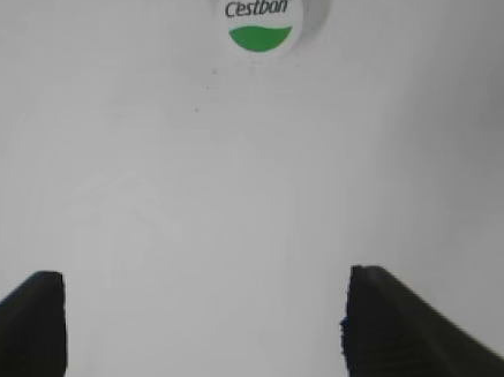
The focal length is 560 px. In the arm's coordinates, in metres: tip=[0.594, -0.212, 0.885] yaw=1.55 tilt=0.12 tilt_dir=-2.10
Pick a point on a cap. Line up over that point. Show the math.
Cap: at (261, 10)
Going straight down, the gripper lands at: (231, 161)
Error right in the image: about 0.010 m
Error up in the image: about 0.056 m
Image right, in the arm's axes = (cos(yaw), sin(yaw)) = (cos(1.55), sin(1.55)) = (0.021, 1.000)
Image up, in the arm's axes = (-sin(yaw), cos(yaw)) = (-1.000, 0.021)
Move = error right * image right + error up * image up = 0.010 * (0.021, 1.000) + 0.056 * (-1.000, 0.021) = (-0.056, 0.011) m
Goal = tip + move = (0.594, -0.212) + (-0.056, 0.011) = (0.538, -0.201) m
Distance to move = sqrt((-0.056)^2 + 0.011^2) = 0.057 m
Lined up before the move (within 0.02 m)? 0.057 >= 0.02, so no
